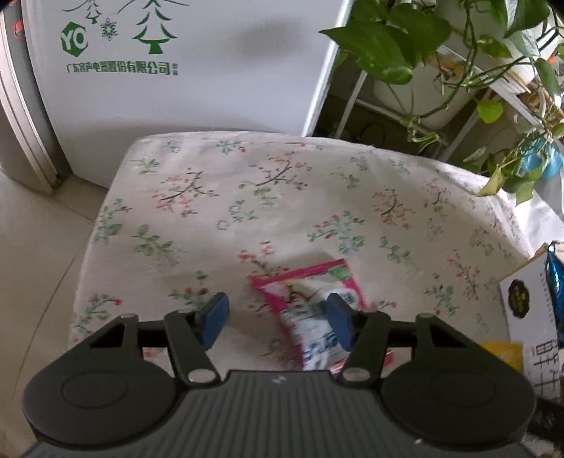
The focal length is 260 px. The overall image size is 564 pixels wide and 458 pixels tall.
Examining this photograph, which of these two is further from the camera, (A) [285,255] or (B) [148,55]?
(B) [148,55]

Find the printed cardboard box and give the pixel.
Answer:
[529, 317]

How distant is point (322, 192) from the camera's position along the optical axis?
24.1 centimetres

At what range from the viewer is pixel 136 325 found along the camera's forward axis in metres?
0.082

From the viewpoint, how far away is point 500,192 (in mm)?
341

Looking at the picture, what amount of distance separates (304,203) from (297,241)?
0.135 feet

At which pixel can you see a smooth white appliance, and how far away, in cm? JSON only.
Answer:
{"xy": [197, 70], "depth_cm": 23.0}

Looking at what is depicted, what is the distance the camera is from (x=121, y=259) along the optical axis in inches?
6.63

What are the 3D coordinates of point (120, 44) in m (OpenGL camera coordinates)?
(-0.188, 0.228, -0.206)

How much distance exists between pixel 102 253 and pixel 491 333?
357mm

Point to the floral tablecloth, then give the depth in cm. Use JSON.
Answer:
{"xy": [219, 211], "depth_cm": 20.7}

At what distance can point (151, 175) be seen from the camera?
217mm

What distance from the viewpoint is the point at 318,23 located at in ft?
0.544

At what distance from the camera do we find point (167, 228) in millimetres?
190

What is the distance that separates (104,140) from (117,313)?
36.2 cm

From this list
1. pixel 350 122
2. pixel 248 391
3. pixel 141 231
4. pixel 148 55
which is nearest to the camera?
pixel 248 391

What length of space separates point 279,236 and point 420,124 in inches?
18.78

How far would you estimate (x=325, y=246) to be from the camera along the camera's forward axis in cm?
20.7

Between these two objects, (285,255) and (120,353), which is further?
(285,255)

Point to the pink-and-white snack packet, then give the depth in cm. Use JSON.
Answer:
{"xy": [310, 310], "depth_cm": 16.5}

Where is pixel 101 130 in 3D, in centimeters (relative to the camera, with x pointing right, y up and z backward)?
(-29.7, 17.8, -34.0)
